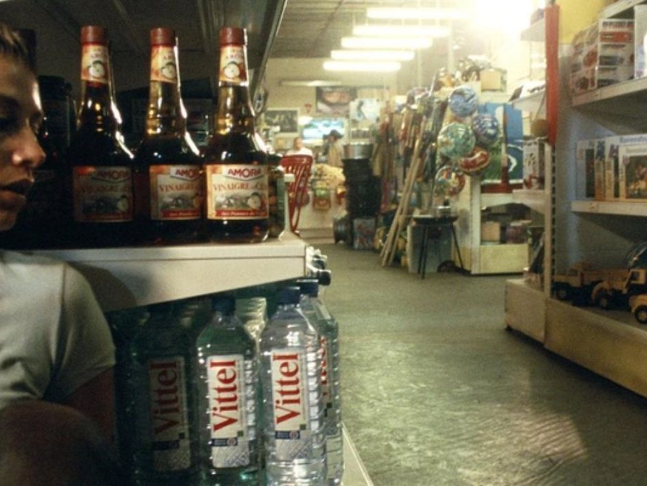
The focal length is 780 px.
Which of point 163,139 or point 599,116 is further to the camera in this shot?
point 599,116

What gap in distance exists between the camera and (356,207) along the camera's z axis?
11258 mm

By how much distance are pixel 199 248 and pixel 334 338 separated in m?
0.42

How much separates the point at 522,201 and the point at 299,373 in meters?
4.10

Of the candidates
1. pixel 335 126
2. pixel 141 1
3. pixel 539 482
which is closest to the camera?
pixel 141 1

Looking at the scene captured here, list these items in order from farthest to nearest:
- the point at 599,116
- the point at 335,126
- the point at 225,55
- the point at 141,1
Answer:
the point at 335,126 > the point at 599,116 > the point at 141,1 > the point at 225,55

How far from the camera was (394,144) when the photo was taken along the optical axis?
34.1ft

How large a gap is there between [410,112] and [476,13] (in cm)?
180

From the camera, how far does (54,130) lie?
132 centimetres

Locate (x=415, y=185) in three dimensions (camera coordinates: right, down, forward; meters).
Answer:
(1.05, -0.65, 8.89)

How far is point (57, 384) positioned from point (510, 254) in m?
7.03

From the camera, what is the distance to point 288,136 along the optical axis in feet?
55.2

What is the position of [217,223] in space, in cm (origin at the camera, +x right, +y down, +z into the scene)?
(-17, -3, 123)

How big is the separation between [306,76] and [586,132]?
13.4 m

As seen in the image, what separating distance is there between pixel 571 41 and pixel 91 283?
368 cm

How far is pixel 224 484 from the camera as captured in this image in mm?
1177

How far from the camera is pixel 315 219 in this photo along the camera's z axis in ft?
47.8

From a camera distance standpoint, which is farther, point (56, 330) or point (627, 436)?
point (627, 436)

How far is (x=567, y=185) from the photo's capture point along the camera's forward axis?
4.25 m

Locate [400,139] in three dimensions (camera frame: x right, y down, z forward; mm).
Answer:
(964, -1299, 9774)

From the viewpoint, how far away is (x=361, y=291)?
22.1 ft

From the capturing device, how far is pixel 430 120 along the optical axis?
8274mm
